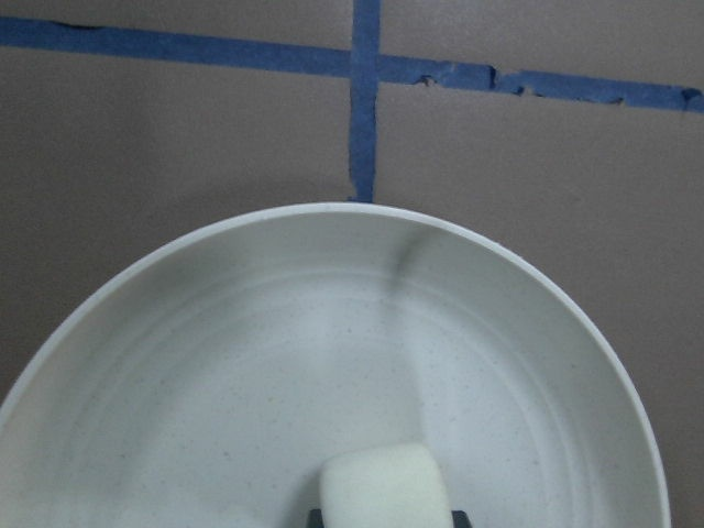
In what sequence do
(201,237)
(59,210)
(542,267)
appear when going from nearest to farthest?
(201,237)
(59,210)
(542,267)

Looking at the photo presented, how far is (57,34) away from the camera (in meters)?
0.166

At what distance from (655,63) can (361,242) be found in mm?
140

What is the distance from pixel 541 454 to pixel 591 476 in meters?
0.016

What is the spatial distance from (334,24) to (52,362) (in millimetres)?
140

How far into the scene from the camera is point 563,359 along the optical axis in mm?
167

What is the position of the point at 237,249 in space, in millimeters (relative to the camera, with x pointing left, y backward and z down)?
(34, -149, -5)

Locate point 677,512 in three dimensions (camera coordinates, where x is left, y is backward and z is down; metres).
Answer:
(-0.119, -0.186, 0.090)

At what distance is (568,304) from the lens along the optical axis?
0.520ft

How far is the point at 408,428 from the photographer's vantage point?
0.560 ft

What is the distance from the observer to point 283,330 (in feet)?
0.546

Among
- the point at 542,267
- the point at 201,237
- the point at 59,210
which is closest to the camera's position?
the point at 201,237

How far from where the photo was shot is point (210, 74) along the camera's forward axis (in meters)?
0.172

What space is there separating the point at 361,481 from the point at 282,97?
0.125 m

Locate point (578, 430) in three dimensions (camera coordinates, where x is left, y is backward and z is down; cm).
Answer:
(-7.5, -16.9, 5.4)

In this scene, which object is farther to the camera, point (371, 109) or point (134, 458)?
point (371, 109)

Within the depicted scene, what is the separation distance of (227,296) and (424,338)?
66 mm

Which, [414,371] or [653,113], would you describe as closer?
[414,371]

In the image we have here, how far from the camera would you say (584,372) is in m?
0.164

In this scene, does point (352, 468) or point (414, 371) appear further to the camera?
point (414, 371)

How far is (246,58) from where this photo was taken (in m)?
0.174

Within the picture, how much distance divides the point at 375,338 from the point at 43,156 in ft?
0.399

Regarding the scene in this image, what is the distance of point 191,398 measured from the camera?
161mm
